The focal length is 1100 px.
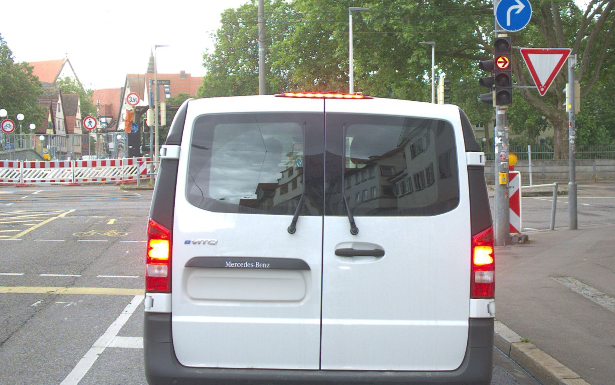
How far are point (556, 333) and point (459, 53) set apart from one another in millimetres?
40111

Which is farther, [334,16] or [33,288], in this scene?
[334,16]

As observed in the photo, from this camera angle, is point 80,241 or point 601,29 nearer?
point 80,241

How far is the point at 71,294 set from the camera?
11.8 meters

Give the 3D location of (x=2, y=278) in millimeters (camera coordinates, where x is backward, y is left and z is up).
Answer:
(-13012, 3596, -1061)

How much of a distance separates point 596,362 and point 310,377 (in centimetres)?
332

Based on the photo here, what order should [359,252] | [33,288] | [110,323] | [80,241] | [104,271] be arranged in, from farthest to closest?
[80,241] → [104,271] → [33,288] → [110,323] → [359,252]

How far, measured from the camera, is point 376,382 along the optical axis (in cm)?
547

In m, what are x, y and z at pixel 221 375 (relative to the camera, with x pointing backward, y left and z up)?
(-5.45, 0.42, -0.92)

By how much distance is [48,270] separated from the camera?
45.7 ft

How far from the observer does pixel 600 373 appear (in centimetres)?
760

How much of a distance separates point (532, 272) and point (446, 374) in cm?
882

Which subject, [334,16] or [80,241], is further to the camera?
[334,16]

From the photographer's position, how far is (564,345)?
28.4 ft

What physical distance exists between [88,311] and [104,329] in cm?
104

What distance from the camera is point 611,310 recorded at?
35.5 ft

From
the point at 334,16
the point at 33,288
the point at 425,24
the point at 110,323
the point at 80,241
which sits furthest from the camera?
the point at 334,16

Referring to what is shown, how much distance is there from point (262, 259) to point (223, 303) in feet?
0.95

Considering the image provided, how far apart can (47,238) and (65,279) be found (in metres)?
5.27

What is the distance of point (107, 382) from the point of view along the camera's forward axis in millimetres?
7642

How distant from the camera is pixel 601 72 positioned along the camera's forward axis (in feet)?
176

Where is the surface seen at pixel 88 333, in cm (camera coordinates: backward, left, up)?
(-964, 191, -126)

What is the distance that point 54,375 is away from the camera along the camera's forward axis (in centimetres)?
786
